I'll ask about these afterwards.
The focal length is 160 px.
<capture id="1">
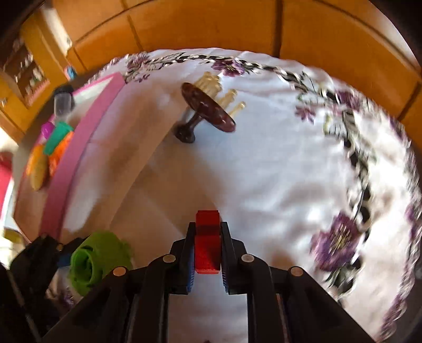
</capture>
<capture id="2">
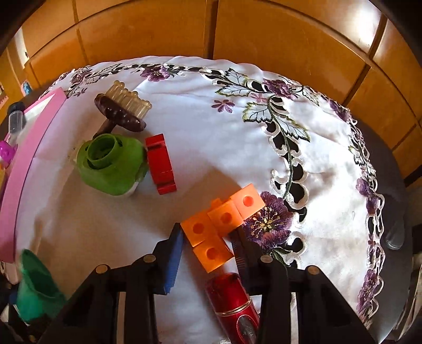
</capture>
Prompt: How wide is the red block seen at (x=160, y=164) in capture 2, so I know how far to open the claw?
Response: Close to 0.6 in.

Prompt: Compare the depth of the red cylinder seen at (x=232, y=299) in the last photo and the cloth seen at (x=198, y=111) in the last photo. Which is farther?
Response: The cloth, it's more distant.

